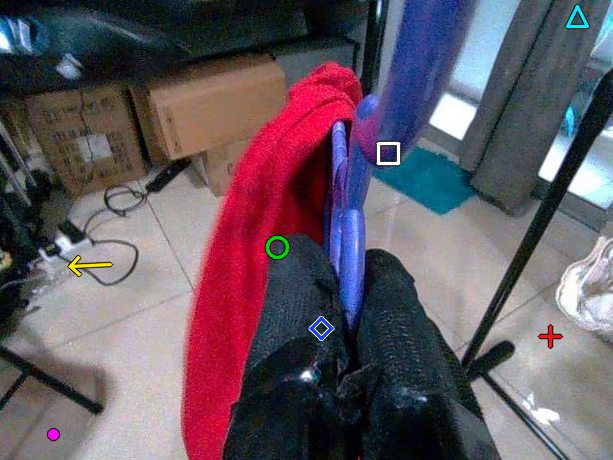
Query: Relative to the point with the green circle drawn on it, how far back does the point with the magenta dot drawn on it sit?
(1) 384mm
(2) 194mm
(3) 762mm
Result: 3
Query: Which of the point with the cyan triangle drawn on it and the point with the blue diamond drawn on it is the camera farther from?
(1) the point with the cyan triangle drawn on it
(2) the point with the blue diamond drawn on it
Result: 1
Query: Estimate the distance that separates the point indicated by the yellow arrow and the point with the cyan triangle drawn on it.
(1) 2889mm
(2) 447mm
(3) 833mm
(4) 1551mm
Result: 4
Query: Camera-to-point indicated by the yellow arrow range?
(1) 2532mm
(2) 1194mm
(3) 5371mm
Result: 2
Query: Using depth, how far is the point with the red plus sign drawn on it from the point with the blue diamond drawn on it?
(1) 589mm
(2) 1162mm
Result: 2
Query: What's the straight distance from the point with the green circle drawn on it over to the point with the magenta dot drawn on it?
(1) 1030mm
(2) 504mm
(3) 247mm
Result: 1
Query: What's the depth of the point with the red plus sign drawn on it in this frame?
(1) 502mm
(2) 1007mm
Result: 2
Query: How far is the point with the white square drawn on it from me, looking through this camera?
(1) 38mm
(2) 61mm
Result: 2
